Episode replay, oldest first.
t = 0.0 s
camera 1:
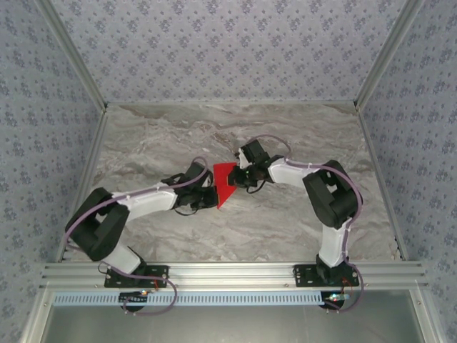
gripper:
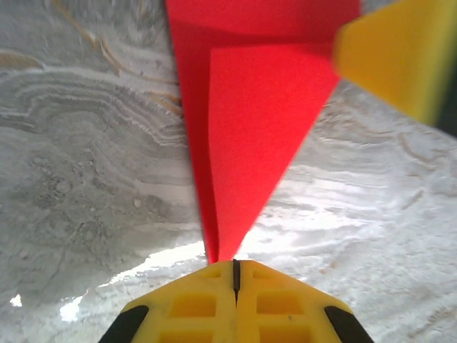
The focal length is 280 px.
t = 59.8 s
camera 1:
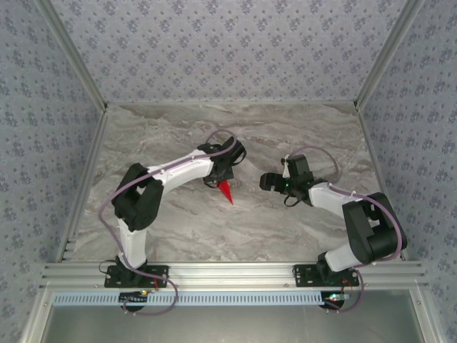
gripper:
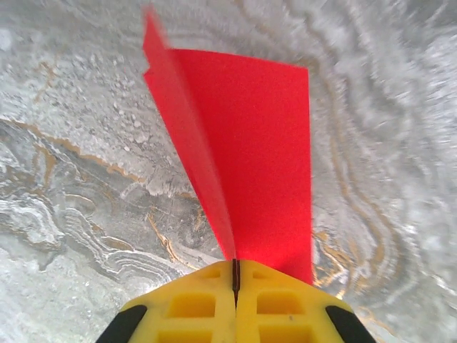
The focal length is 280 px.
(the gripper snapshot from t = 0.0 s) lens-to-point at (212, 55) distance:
10.6cm
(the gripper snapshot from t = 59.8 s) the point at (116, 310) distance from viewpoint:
14.7cm
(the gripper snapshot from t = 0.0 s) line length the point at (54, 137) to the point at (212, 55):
6.2cm
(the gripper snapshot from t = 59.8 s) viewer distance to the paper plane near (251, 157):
14.1cm
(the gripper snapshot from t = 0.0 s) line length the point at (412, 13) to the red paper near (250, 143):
6.7cm
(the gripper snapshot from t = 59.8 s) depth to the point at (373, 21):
13.4cm
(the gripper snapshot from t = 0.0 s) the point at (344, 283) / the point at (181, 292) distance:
13.1cm
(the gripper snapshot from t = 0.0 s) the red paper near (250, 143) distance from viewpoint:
11.8cm
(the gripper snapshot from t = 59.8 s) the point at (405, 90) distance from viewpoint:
13.7cm
